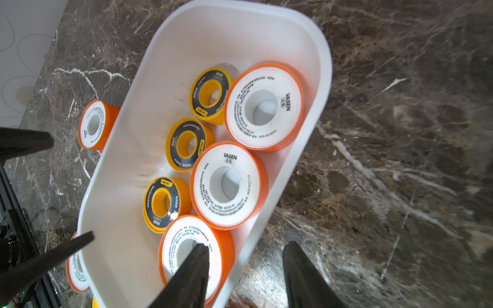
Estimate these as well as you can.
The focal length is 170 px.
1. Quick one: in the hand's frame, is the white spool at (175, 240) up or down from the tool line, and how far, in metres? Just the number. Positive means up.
-0.058
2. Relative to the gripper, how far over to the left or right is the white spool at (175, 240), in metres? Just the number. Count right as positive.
-0.069
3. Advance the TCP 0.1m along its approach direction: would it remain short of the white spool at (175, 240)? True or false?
False
